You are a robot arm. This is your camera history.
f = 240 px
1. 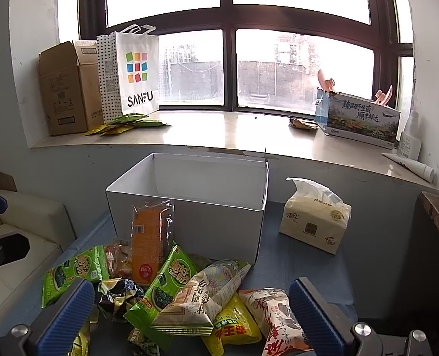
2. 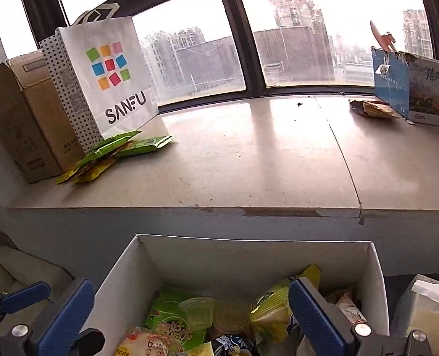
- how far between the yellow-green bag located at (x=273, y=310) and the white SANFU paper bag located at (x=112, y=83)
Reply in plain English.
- Approximately 70.3 cm.
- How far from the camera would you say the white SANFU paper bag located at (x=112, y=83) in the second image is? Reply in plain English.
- Roughly 62.3 cm.
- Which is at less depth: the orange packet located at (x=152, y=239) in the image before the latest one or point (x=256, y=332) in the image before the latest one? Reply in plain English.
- Point (x=256, y=332) in the image before the latest one is closer.
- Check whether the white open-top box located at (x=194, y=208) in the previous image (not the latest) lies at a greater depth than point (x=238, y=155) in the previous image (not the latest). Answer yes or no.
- no
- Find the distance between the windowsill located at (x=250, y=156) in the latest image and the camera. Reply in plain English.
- Around 38.6 cm.
